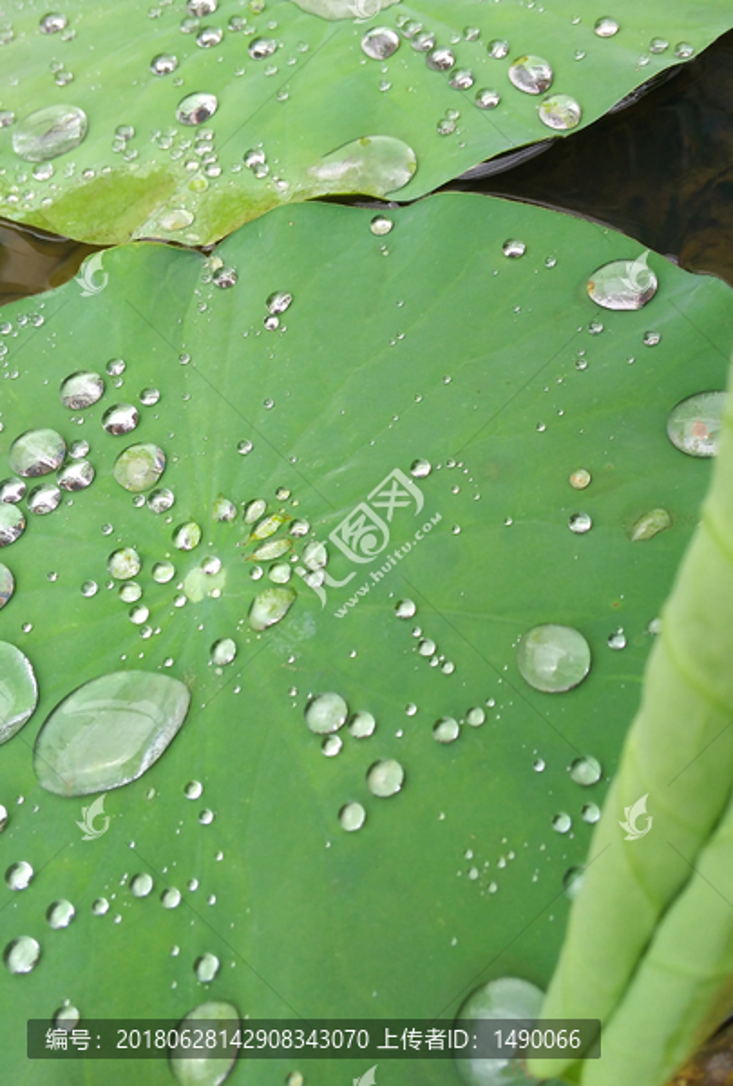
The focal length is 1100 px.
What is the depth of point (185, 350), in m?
0.225
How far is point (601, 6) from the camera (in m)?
0.238
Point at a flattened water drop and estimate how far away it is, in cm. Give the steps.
Position in the image: (109, 732)
Edge pixels: (38, 777), (183, 685)
Span in the image = √((183 - 38)² + (777 - 685)²) = 172 px
Real span ≈ 3.0 cm
Depth = focal length · real span / span in the image = 1100 · 3.0 / 172 = 19.2 cm
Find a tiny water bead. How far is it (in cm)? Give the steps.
Position in the image: (49, 133)
Edge pixels: (13, 149), (85, 116)
Span in the image = √((85 - 13)² + (149 - 116)²) = 79 px
Real span ≈ 1.9 cm
Depth = focal length · real span / span in the image = 1100 · 1.9 / 79 = 26.5 cm
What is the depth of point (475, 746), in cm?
18.2
